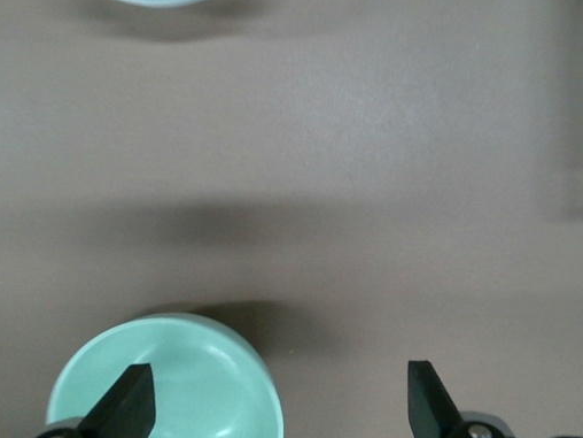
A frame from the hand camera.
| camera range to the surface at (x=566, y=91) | 10.6 in |
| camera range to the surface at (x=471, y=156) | 10.9 in |
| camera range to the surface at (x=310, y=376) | 11.9 in |
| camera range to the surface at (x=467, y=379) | 11.7 in |
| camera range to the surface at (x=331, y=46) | 10.7 in |
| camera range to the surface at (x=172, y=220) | 11.4 in |
